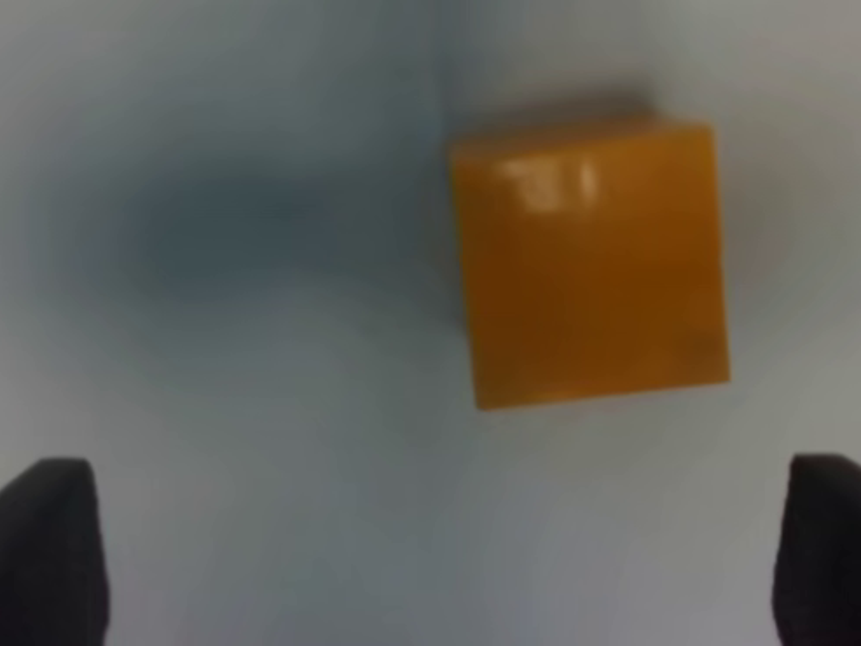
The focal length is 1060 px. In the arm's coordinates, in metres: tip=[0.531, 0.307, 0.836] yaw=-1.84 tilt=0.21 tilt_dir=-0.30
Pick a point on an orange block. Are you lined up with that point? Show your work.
Orange block: at (589, 222)
Going straight down, the gripper lands at: (439, 306)
Offset right in the picture ≈ 0.022 m
Offset up in the picture ≈ 0.024 m
Picture right, in the arm's axes = (cos(yaw), sin(yaw)) = (cos(-1.84), sin(-1.84)) = (-0.266, -0.964)
Picture up, in the arm's axes = (-sin(yaw), cos(yaw)) = (0.964, -0.266)
Move = offset right * picture right + offset up * picture up = 0.022 * (-0.266, -0.964) + 0.024 * (0.964, -0.266) = (0.017, -0.028) m
Target = tip + move = (0.531, 0.307) + (0.017, -0.028) = (0.548, 0.279) m
Length of the move = sqrt(0.017^2 + (-0.028)^2) = 0.033 m
Lined up (within 0.02 m)? 0.033 >= 0.02, so no
